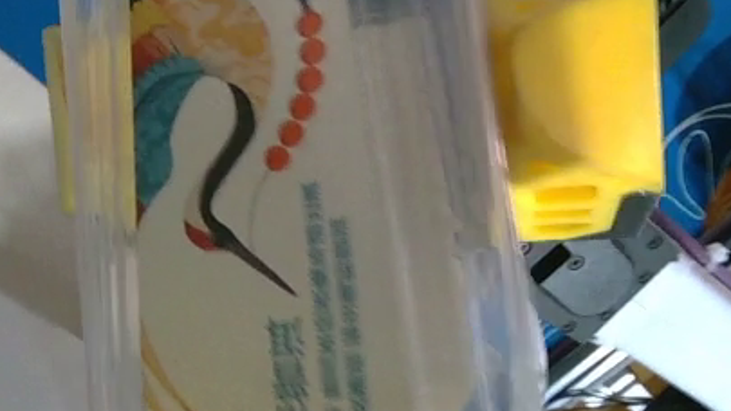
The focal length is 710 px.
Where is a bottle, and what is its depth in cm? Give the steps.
Position in the image: (302, 229)
Edge pixels: (77, 238), (508, 199)
Size in the image = √((508 − 77)² + (238 − 199)²) = 433 px
Actual size ≈ 5.6 cm
Distance from the camera = focal length × actual size / size in the image = 710 × 5.6 / 433 = 9.2 cm
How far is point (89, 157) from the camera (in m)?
0.093
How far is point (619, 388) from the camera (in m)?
0.657
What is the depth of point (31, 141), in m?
0.581
